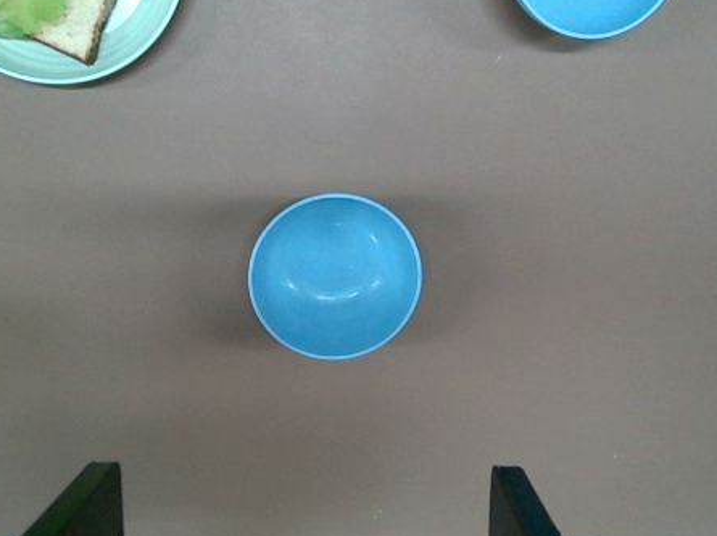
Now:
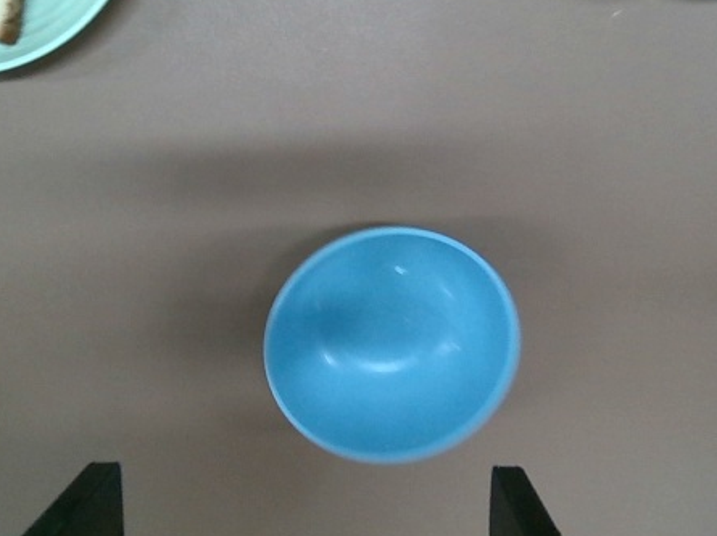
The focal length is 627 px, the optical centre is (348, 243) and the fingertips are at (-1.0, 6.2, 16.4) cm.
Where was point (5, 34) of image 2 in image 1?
[88, 58]
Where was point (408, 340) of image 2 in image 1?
[350, 279]
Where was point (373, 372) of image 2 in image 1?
[326, 301]
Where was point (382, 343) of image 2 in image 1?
[332, 281]
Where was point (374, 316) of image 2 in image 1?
[326, 261]
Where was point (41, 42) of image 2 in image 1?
[110, 64]
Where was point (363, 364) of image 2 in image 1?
[319, 296]
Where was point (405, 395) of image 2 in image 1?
[347, 317]
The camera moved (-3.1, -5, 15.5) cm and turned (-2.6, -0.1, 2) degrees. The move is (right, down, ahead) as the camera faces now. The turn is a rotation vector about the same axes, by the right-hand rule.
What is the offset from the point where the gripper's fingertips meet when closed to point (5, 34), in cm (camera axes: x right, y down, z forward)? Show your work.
Same point in image 1: (88, 58)
Lens distortion: small
With the camera's turn undone = (88, 58) rotated by (2.6, 0.1, -2) degrees = (79, 36)
Parallax in x = 79 - 5 = 74 px
Pixels from centre = 79 - 348 = -269 px
Depth = (focal length · move right - pixels from centre · move ahead) / parallax = (627 · (-3.1) - (-269) · 15.5) / 74 = (-1943.7 - (-4169.5)) / 74 = 2225.8 / 74 = 30.1 cm
Right of the camera ≈ -16.7 cm
Down from the camera ≈ -10.2 cm
From the fingertips = (right, down, depth) - fingertips = (-16.7, -10.2, 30.1) - (-1.0, 6.2, 16.4) = (-15.7, -16.4, 13.7) cm
Between the fingers? no
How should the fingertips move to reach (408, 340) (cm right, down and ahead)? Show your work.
Same point in image 1: (350, 279)
Lens distortion: small
With the camera's turn undone = (350, 279) rotated by (2.6, 0.1, -2) degrees = (352, 250)
Parallax in y = 250 - 340 = -90 px
Pixels from centre = 250 - 243 = 7 px
Depth = (focal length · move down - pixels from centre · move ahead) / parallax = (627 · (-5) - 7 · 15.5) / (-90) = (-3135 - 108.5) / (-90) = -3243.5 / (-90) = 36.0 cm
Right of the camera = (x - centre x) · depth / focal length = (408 - 348) · 36.0 / 627 = 3.4 cm
Down from the camera = (y - centre y) · depth / focal length = (340 - 243) · 36.0 / 627 = 5.6 cm
From the fingertips = (right, down, depth) - fingertips = (3.4, 5.6, 36.0) - (-1.0, 6.2, 16.4) = (4.4, -0.6, 19.6) cm
Between the fingers? no
